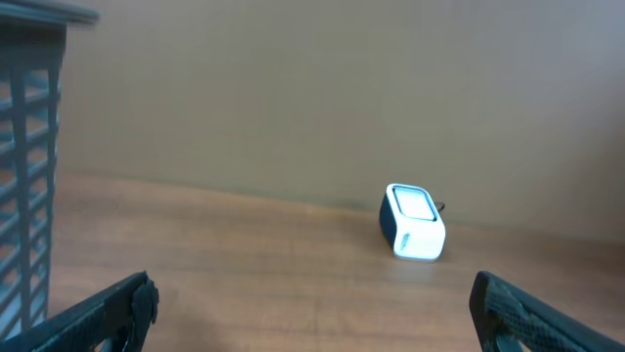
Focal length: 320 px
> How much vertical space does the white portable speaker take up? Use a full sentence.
The white portable speaker stands 8.8 cm high.
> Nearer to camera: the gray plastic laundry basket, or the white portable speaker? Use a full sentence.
Comparing the gray plastic laundry basket and the white portable speaker, the smaller distance from the camera belongs to the gray plastic laundry basket.
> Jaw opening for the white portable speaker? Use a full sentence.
The physical width of the white portable speaker comes out to 10.9 cm.
